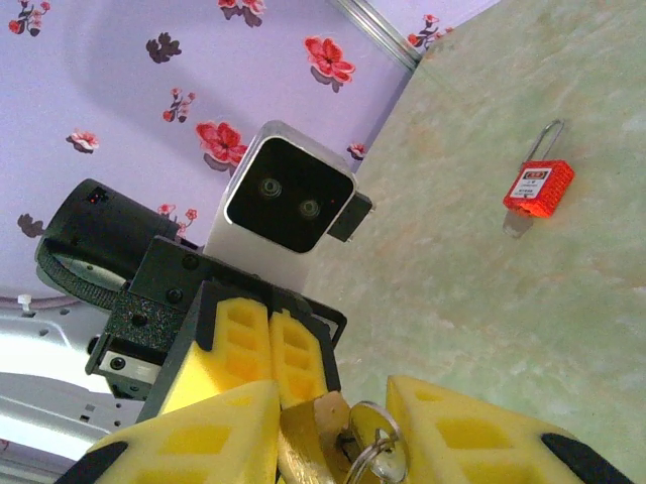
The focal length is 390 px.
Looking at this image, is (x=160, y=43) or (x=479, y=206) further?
(x=160, y=43)

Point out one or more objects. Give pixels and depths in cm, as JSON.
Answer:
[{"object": "key", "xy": [368, 421], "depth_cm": 7.6}]

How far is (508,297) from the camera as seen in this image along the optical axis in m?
0.32

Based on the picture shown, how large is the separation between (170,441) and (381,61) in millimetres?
889

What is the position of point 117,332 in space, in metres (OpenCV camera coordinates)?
(-0.083, 0.036, 0.156)

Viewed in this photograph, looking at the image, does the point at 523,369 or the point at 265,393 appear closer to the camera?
the point at 265,393

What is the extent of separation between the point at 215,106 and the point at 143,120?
0.13 metres

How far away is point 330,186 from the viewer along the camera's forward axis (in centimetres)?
16.1

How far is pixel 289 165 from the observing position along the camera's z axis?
0.15m

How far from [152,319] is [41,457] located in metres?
0.66

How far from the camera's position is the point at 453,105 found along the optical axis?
1.857 ft

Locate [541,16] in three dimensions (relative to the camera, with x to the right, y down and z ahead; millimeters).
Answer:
(277, -290, 498)

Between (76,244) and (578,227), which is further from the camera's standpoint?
(578,227)

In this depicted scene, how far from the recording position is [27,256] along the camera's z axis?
63.8 cm

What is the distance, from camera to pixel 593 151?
325 millimetres

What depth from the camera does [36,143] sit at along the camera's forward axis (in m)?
0.63

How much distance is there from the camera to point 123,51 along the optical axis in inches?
26.04
